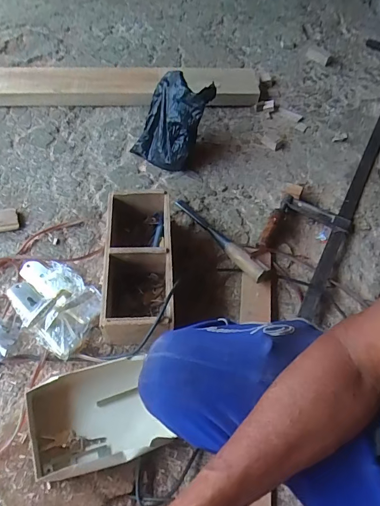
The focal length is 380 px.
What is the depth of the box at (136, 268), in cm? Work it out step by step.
Opposite edges: (143, 191), (133, 345)
True size ≈ 30.3 cm
Size in pixels = √((143 - 133)² + (345 - 191)²) = 154 px
Depth = focal length · true size / size in pixels = 380 · 30.3 / 154 = 74.8 cm
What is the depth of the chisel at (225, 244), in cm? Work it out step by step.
Opposite edges: (175, 203), (266, 277)
True size ≈ 25.8 cm
Size in pixels = √((266 - 175)² + (277 - 203)²) = 117 px
Depth = focal length · true size / size in pixels = 380 · 25.8 / 117 = 83.8 cm
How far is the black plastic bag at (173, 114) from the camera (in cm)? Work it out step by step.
Opposite edges: (182, 72), (145, 160)
True size ≈ 23.4 cm
Size in pixels = √((182 - 145)² + (160 - 72)²) = 95 px
Depth = focal length · true size / size in pixels = 380 · 23.4 / 95 = 93.6 cm
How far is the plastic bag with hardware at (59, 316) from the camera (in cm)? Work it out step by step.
Opposite edges: (20, 268), (93, 326)
True size ≈ 18.1 cm
Size in pixels = √((93 - 20)² + (326 - 268)²) = 93 px
Depth = focal length · true size / size in pixels = 380 · 18.1 / 93 = 74.0 cm
